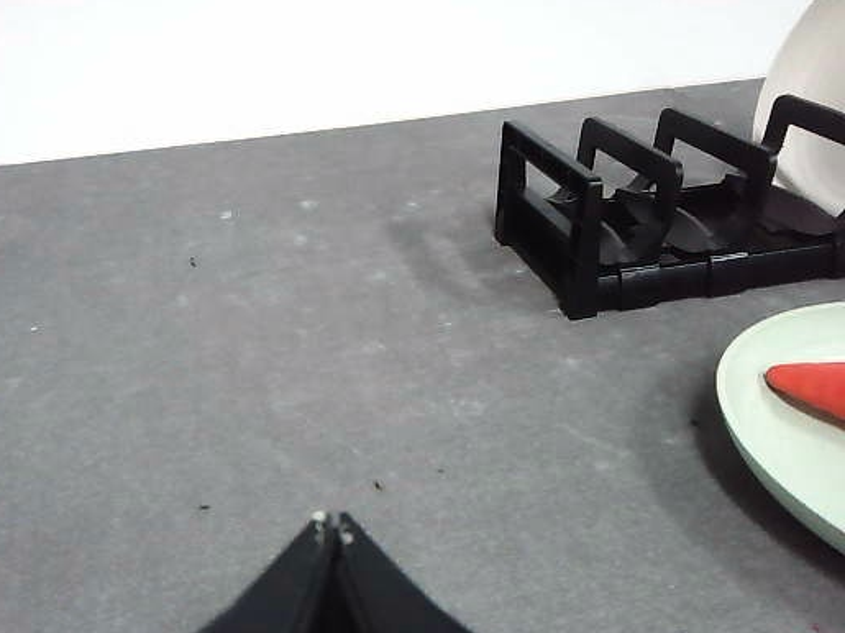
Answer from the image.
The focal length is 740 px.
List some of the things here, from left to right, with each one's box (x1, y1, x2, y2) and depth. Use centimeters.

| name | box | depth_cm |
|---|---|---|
| black dish rack | [496, 95, 845, 320] | 40.5 |
| white plate | [717, 302, 845, 553] | 30.5 |

